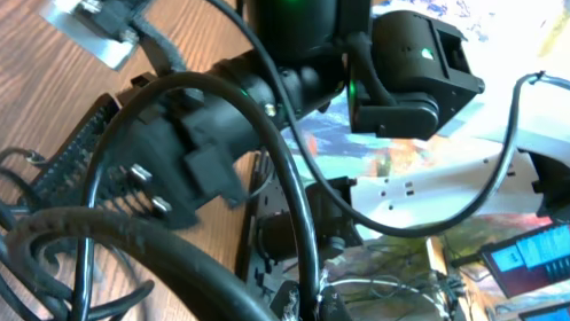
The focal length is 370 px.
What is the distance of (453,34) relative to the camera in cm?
26.2

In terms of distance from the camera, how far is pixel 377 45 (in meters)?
0.246

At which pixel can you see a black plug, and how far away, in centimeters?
[165,178], 20.3 centimeters

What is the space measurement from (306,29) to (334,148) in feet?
3.251

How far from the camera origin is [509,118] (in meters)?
0.266

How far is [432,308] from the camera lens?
127.6 cm

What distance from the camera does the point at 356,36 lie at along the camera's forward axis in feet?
0.717

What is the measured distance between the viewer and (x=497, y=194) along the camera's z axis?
1.230 ft

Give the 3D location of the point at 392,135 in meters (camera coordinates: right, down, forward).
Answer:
(0.074, -0.017, 0.250)

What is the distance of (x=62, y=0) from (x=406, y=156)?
1.128 meters

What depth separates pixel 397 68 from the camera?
231mm

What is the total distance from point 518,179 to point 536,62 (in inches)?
28.21

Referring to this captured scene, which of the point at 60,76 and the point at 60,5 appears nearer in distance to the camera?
the point at 60,5

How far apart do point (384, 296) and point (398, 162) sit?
0.555 metres

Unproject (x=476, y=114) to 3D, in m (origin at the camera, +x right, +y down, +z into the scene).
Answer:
(0.138, -0.033, 0.257)

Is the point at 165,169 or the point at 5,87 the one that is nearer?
the point at 165,169

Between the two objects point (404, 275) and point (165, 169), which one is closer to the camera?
point (165, 169)

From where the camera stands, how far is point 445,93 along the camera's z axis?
0.235 metres
